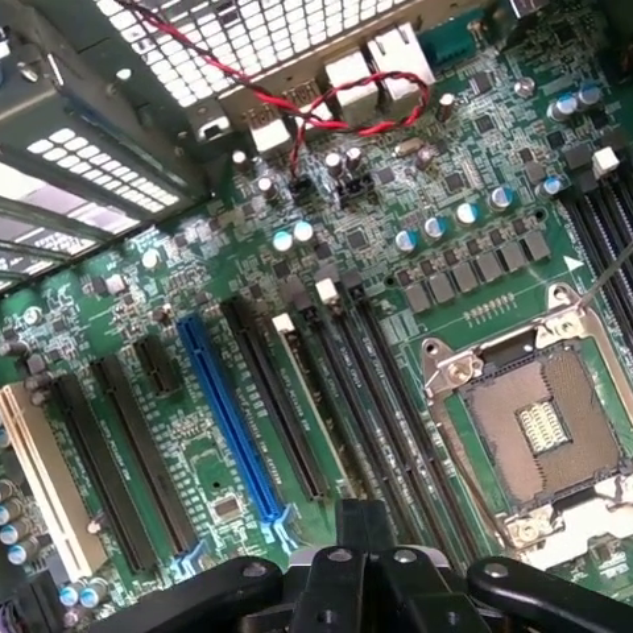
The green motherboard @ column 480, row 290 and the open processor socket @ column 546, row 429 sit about 6 centimeters from each other.
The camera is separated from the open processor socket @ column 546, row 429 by 21 centimeters.
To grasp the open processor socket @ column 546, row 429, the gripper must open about 8 centimeters.
